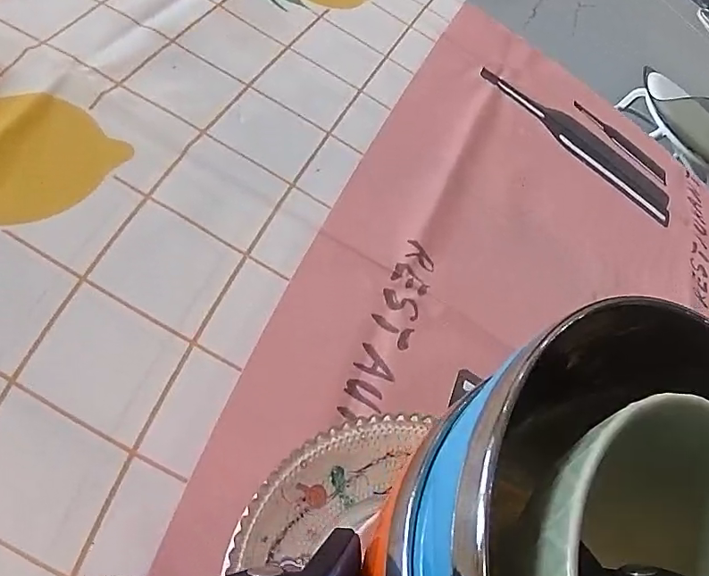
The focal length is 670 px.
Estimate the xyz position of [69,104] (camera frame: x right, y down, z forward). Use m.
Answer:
(-0.128, -0.084, 0.271)

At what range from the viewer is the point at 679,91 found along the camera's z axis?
4.092ft

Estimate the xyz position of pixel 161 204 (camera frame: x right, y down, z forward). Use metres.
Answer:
(-0.079, -0.035, 0.264)

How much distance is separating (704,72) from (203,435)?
4.798 feet

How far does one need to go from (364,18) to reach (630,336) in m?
0.328

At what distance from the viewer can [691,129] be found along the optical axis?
113.8cm

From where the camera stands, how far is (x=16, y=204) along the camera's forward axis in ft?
0.771

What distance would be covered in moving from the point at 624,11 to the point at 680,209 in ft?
3.377

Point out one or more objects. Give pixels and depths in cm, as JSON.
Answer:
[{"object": "pale green bowl", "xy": [688, 495], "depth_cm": 14.8}, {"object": "desk", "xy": [10, 360], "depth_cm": 20.3}, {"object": "pink placemat", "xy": [529, 162], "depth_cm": 40.0}]

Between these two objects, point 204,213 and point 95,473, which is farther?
point 204,213

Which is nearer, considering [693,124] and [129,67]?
[129,67]

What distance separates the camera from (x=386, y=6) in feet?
1.401

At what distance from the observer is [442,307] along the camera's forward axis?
30.0 cm

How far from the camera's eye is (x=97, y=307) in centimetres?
22.9

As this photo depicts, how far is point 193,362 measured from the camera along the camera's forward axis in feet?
0.767

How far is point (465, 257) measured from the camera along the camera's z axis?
0.325 metres

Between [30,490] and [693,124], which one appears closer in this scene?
[30,490]

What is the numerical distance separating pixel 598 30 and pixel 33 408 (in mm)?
1438
